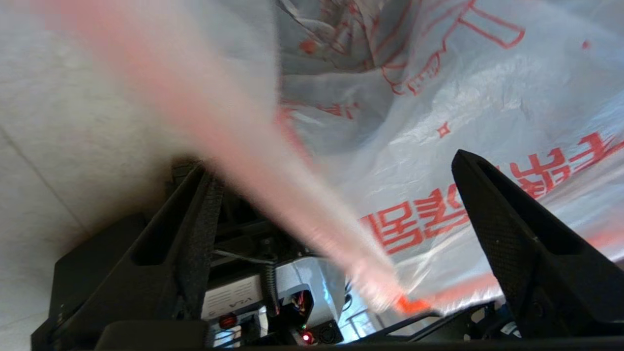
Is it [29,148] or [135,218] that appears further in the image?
[135,218]

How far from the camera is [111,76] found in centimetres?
41.2

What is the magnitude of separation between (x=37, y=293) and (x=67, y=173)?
316mm

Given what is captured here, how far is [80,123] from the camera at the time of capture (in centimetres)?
43.3

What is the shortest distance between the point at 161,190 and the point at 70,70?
9.66 inches

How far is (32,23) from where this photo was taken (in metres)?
0.342

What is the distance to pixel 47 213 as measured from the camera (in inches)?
19.84

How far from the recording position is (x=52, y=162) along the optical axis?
1.488 feet

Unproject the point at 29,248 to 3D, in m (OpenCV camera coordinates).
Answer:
(-0.478, 0.124, 0.536)

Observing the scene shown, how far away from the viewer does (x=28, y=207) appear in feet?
1.587

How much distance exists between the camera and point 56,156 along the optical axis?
449mm

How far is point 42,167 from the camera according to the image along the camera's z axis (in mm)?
452

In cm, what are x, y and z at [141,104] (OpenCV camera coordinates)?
(-24.3, -10.1, 45.6)

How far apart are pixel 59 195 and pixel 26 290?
0.832ft

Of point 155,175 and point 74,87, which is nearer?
point 74,87

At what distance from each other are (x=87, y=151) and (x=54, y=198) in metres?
0.105

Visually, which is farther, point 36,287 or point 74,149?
point 36,287
